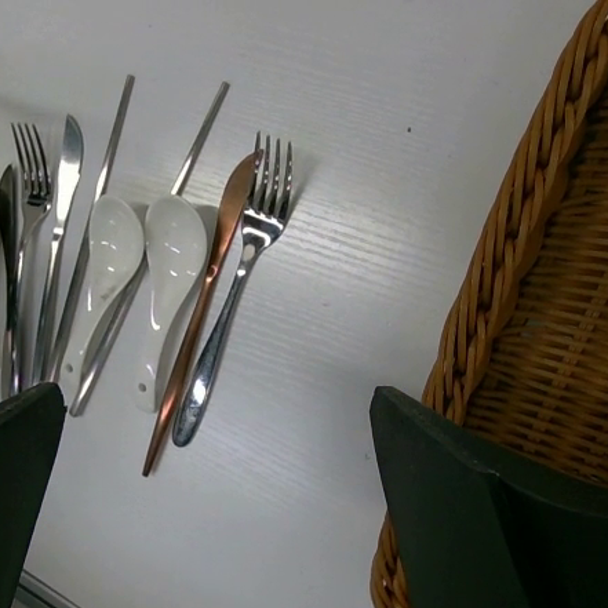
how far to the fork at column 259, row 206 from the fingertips 17.8 cm
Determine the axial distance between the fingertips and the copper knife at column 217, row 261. 15.1 cm
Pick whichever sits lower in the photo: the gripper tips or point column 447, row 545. Point column 447, row 545
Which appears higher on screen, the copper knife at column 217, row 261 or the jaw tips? The copper knife at column 217, row 261
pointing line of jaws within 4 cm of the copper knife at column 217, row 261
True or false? False
